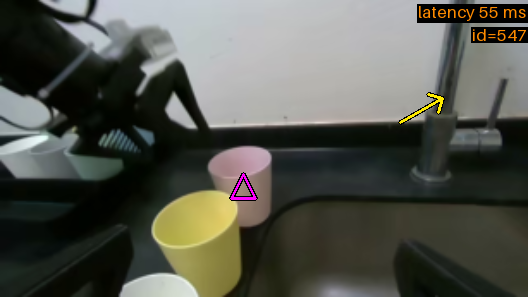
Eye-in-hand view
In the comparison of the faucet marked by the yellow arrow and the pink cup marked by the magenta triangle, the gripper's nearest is the pink cup.
